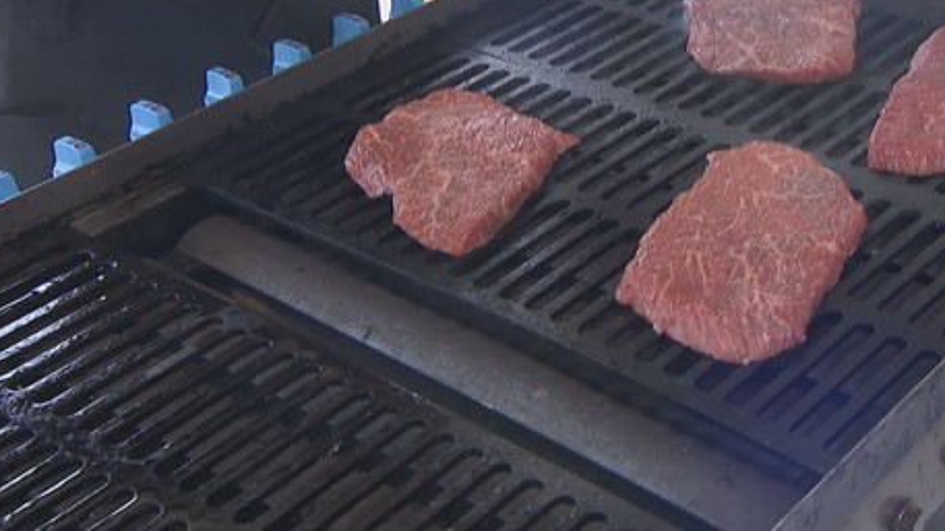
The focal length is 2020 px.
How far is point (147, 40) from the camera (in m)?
1.10
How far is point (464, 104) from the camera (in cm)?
96.4
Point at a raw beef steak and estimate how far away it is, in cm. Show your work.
Location: (745, 253)
Edges: (656, 327), (838, 176)
Span in pixels = sqrt((838 - 656)^2 + (327 - 176)^2) = 236 px
Real span: about 10.0 cm
Depth = focal length * real span / span in pixels = 2020 * 10.0 / 236 = 85.6 cm
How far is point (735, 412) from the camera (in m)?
0.78
